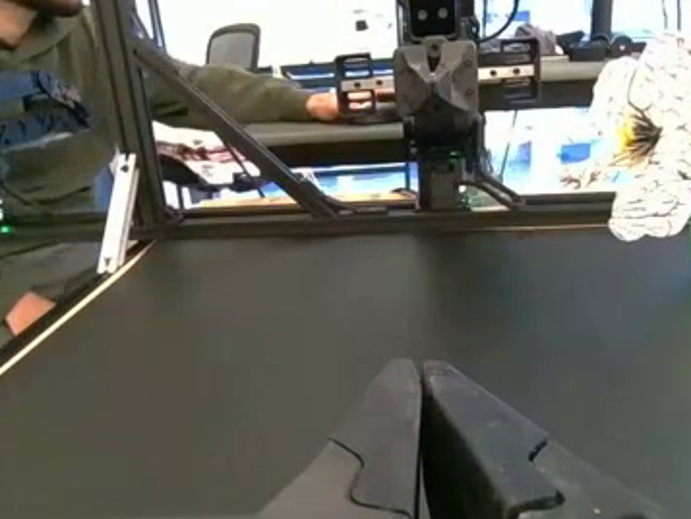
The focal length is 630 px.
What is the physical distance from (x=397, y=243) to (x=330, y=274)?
0.112 meters

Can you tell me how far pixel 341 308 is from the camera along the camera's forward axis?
1.823 ft

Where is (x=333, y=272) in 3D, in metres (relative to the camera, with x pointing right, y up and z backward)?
(-0.011, -0.013, -0.644)

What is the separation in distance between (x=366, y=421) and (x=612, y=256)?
612 millimetres

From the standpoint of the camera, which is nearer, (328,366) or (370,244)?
(328,366)

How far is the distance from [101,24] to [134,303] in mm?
324

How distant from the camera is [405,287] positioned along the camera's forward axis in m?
0.592

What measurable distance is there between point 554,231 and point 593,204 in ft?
0.228

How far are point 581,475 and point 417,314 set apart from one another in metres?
0.473

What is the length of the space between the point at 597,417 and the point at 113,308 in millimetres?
432

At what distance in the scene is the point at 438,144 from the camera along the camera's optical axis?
0.712 m

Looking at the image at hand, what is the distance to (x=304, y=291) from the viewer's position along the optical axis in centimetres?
60.0

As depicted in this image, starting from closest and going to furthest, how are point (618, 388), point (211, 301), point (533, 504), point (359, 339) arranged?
point (533, 504)
point (618, 388)
point (359, 339)
point (211, 301)

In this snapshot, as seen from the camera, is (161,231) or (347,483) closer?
(347,483)

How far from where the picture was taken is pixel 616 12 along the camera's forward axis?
1.419 meters

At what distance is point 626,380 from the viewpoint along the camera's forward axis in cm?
41.5

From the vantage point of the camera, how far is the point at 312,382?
0.444 m

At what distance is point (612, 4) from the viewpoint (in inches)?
55.39

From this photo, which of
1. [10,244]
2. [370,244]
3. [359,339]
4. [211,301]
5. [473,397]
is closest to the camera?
[473,397]

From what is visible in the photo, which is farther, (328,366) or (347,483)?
(328,366)

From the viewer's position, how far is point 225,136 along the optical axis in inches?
29.57

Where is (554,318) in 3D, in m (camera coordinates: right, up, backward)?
(0.172, -0.049, -0.508)

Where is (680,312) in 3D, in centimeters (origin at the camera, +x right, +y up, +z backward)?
(27.3, -4.4, -49.9)
